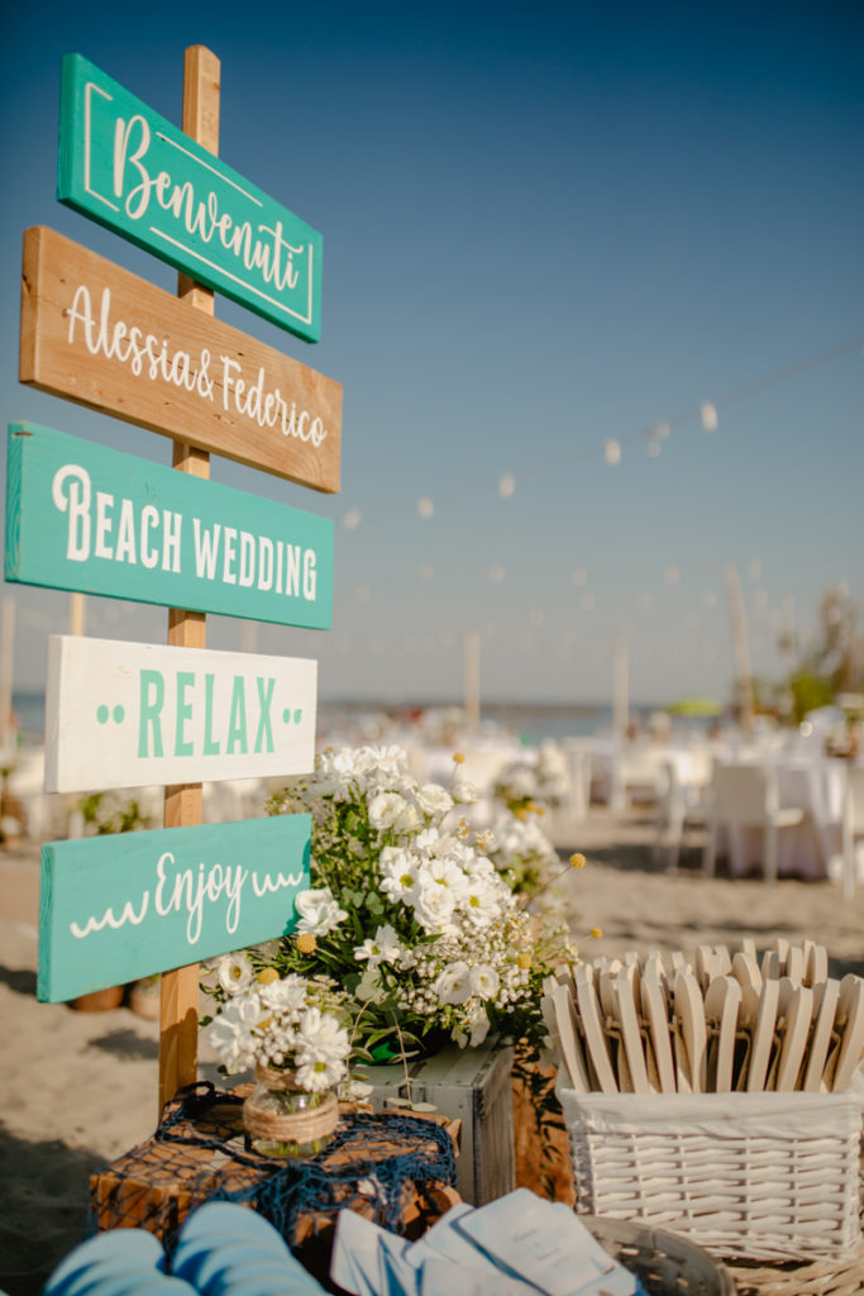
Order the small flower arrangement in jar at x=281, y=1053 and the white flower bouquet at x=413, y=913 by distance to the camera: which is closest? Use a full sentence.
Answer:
In the depth comparison of the small flower arrangement in jar at x=281, y=1053 and the white flower bouquet at x=413, y=913, the closer one is the small flower arrangement in jar.
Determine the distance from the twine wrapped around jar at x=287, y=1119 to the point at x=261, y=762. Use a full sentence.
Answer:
In the real scene, the twine wrapped around jar at x=287, y=1119 and the point at x=261, y=762 are separated by 0.43 meters, point to point.
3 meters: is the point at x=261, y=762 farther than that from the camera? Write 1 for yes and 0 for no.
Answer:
0
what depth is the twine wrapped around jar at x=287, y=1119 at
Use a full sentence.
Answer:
From the look of it, the twine wrapped around jar at x=287, y=1119 is 1.26 meters from the camera.
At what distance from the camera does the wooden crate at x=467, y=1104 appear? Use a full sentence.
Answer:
From where the picture was taken, the wooden crate at x=467, y=1104 is about 1.41 meters away.
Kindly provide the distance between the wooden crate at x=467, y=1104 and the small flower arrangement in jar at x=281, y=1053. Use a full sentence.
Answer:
The distance of the wooden crate at x=467, y=1104 from the small flower arrangement in jar at x=281, y=1053 is about 0.26 meters.
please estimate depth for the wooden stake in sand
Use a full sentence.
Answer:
The wooden stake in sand is at a depth of 1.47 meters.
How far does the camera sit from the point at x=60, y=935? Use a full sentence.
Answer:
From the look of it, the point at x=60, y=935 is 1.23 meters from the camera.
